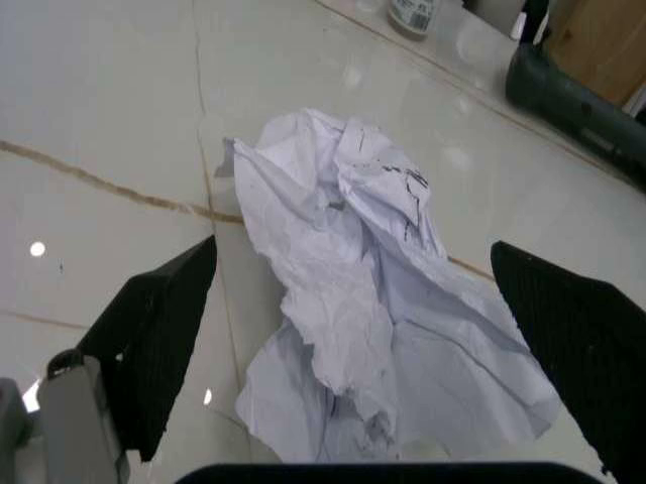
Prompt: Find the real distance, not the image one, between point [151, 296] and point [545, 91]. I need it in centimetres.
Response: 42 centimetres

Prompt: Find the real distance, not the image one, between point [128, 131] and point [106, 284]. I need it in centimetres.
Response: 8 centimetres

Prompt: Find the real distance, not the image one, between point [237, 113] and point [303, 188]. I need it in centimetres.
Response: 10 centimetres

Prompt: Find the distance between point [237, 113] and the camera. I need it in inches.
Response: 9 inches

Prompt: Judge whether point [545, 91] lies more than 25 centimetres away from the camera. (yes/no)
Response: yes

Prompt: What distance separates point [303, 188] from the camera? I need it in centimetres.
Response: 16 centimetres

